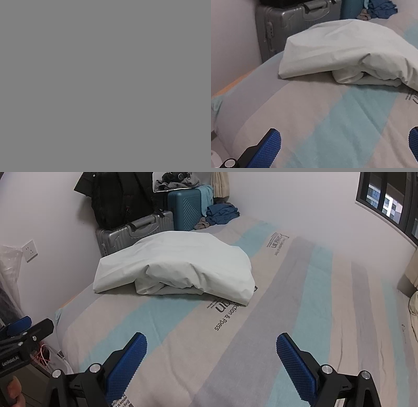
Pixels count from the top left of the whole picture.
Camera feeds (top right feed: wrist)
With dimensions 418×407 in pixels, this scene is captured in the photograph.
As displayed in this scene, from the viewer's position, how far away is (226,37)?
2.410 ft

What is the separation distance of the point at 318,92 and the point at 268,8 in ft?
1.665

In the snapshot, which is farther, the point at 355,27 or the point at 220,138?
the point at 355,27

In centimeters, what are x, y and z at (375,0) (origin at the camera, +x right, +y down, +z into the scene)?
(42.7, -63.4, 101.0)

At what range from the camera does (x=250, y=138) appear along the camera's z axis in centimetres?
35.3

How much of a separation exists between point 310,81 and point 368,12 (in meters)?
0.845

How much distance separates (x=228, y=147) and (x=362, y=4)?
1.118 m

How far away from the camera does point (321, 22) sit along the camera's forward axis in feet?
2.706

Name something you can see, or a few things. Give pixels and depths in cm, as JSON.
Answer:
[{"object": "grey suitcase", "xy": [296, 21], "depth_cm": 70.0}]

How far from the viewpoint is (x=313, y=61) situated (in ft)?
1.401

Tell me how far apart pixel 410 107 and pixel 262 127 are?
0.430m

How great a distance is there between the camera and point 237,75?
0.896 metres

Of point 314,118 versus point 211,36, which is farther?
point 211,36

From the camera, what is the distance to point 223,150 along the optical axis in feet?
2.901

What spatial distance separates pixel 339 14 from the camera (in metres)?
0.907

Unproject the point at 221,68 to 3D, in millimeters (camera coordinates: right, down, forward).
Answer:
(-535, -89, 793)

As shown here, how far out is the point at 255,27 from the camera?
32.78 inches

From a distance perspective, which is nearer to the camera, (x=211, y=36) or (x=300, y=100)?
(x=300, y=100)
